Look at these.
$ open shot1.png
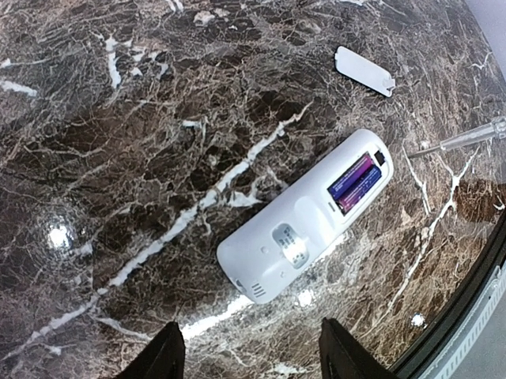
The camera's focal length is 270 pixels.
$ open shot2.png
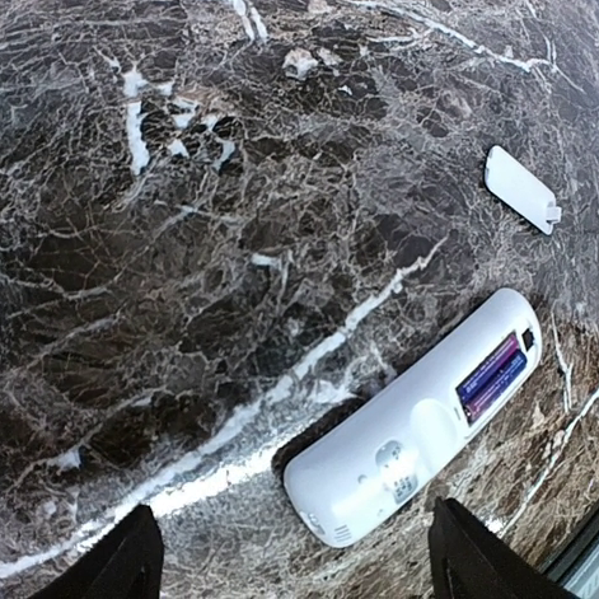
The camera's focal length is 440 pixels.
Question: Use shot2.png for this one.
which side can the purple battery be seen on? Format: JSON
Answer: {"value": "right"}

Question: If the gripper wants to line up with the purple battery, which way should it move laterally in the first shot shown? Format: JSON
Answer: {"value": "right"}

